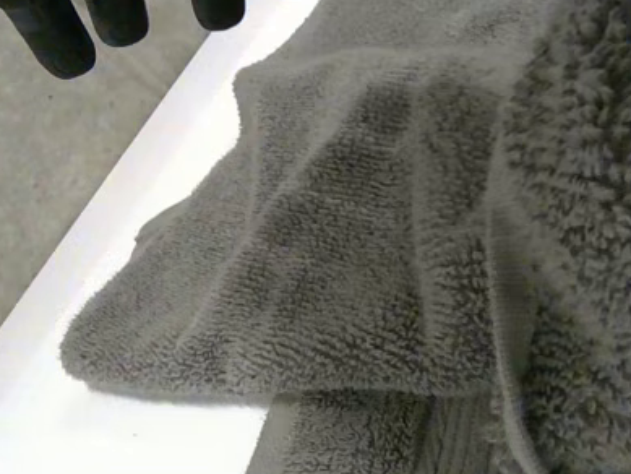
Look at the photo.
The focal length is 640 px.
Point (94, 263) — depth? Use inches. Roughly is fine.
approximately 20 in
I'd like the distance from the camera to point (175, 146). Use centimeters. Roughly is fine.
approximately 52 cm
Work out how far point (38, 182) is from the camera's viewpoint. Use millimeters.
approximately 612 mm
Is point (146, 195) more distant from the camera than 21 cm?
yes
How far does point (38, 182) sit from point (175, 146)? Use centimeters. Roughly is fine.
approximately 18 cm
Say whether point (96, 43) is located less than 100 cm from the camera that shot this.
yes
